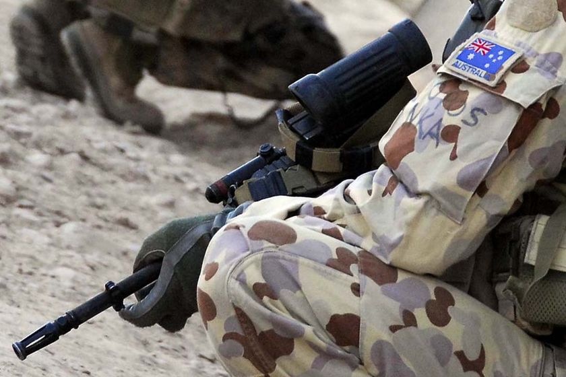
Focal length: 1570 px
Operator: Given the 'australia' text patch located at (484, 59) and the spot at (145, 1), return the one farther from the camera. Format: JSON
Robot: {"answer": "spot at (145, 1)"}
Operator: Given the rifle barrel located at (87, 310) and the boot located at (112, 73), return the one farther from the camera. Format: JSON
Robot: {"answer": "boot"}
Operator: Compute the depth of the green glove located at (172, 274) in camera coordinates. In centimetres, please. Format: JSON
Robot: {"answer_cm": 171.7}
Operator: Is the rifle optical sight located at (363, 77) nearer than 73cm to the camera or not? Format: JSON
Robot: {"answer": false}
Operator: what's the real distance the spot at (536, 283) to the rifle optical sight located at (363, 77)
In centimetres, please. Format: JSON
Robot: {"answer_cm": 34.9}
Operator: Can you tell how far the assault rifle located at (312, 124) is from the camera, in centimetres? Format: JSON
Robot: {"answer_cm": 179.0}
